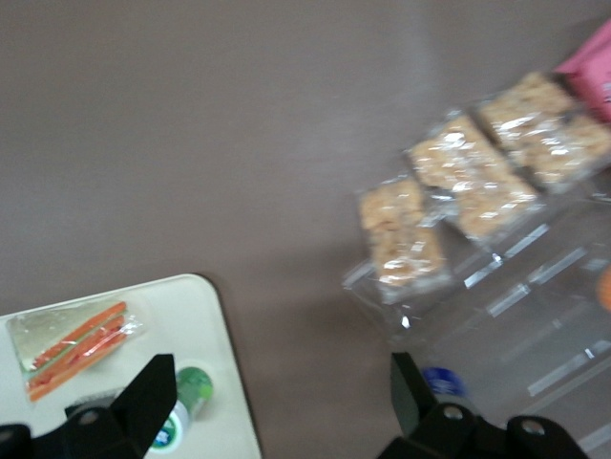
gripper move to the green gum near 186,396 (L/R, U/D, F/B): left by 12.5 cm; down by 15.6 cm; forward by 22.2 cm
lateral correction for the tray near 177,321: left
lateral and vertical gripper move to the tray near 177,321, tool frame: left by 15.1 cm; down by 9.3 cm
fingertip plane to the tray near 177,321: 27.6 cm
